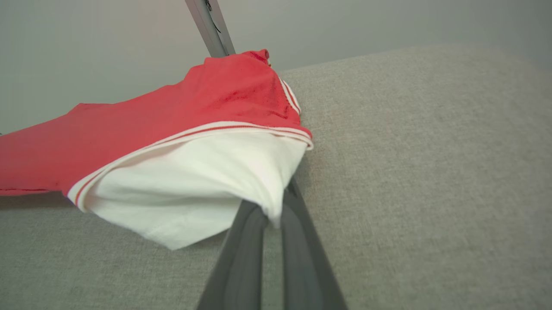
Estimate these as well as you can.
Q: In this photo, does the spot at pixel (x=233, y=64) lie less than 30 cm from the point the shot was taken from? Write 1 for yes and 0 for no.
A: 1
Q: Judging by depth only, is the spot at pixel (x=136, y=58) nearer to the viewer than the spot at pixel (x=148, y=268)? Write 1 for yes and 0 for no.
A: 0
Q: If I drew a straight line from the spot at pixel (x=92, y=288) to the spot at pixel (x=321, y=205), how long would it be?
A: 16.7 cm
Q: Measure the straight-line distance from the spot at pixel (x=233, y=64) to the spot at pixel (x=148, y=268).
A: 17.4 cm
Q: How far away does the spot at pixel (x=475, y=187) sit from the point where this was shot?
A: 13.5 cm
Q: Determine whether the spot at pixel (x=321, y=205) is located at a distance greater than 7.3 cm from the camera. Write 1 for yes and 0 for no.
A: 1
